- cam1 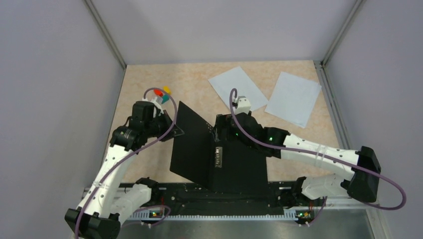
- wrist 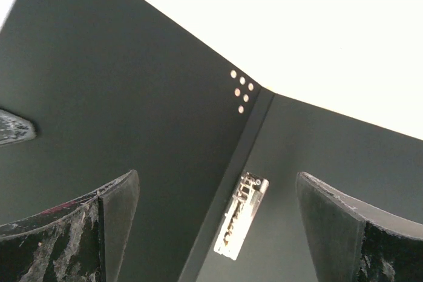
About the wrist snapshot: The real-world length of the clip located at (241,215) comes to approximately 4.3 inches.
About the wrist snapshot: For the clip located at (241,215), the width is 1.3 inches.
